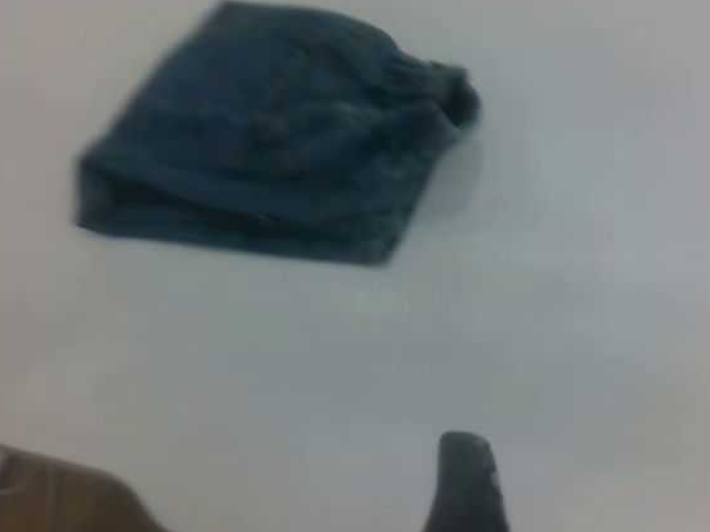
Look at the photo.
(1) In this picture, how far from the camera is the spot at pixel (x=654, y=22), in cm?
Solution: I'd estimate 61.9 cm.
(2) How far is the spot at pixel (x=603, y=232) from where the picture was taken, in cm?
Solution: Depth: 52.0 cm.
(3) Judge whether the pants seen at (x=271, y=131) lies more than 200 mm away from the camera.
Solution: Yes.
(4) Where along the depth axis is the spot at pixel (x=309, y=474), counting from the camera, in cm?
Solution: That's 45.6 cm.
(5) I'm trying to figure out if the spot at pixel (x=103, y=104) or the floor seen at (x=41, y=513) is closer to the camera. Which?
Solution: The floor seen at (x=41, y=513) is nearer the lens.
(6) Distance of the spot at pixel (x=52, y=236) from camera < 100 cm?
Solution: Yes.
